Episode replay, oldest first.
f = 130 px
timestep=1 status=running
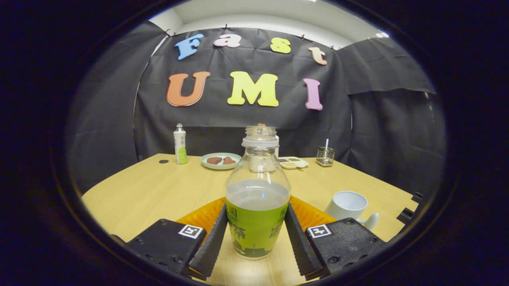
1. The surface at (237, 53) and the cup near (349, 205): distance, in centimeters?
Roughly 114.0 cm in a straight line.
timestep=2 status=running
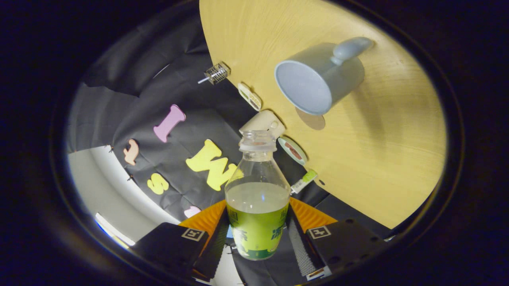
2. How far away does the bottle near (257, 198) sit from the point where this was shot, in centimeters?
The camera is 8.7 cm from the bottle near (257, 198).
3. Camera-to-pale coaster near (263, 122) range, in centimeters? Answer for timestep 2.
Around 49.1 cm.
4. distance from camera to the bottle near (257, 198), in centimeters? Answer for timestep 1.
That's 9.0 cm.
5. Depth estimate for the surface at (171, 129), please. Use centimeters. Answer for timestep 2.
Around 74.3 cm.
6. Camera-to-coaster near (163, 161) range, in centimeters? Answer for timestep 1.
It's 52.4 cm away.
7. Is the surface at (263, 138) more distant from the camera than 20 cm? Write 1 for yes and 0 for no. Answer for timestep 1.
0
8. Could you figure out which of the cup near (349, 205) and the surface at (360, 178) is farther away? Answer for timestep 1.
Looks like the surface at (360, 178).
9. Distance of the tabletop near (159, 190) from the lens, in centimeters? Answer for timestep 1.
The tabletop near (159, 190) sits about 26.6 cm away.
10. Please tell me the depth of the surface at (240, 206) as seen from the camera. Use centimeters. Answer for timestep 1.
9.0 cm or so.
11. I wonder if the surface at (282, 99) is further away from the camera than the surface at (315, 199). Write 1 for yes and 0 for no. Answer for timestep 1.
1
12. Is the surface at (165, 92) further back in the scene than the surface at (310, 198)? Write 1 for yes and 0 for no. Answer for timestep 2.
0
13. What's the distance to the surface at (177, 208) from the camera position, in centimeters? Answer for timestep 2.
The surface at (177, 208) sits about 90.0 cm away.
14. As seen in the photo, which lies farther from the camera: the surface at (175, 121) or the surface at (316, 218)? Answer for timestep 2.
The surface at (175, 121), it's more distant.
